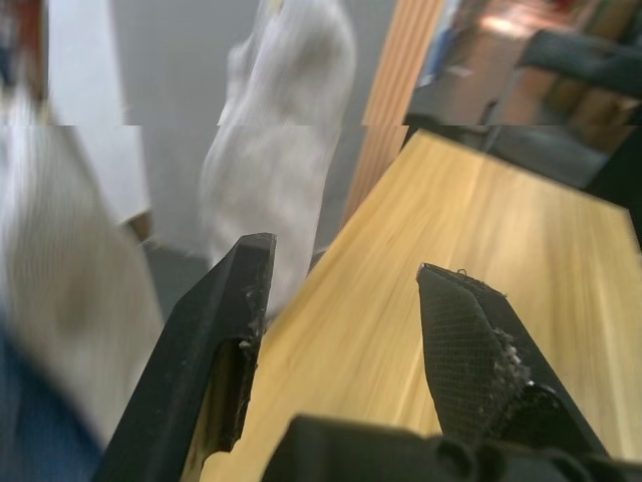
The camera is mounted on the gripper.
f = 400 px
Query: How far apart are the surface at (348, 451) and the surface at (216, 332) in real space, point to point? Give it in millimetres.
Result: approx. 30 mm
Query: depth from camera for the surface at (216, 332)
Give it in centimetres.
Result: approx. 6.3 cm
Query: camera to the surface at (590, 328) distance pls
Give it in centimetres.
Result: approx. 29.8 cm
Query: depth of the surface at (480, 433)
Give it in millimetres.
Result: approx. 67 mm
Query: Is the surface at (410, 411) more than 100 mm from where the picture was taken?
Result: yes
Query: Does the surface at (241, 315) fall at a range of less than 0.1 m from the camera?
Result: yes
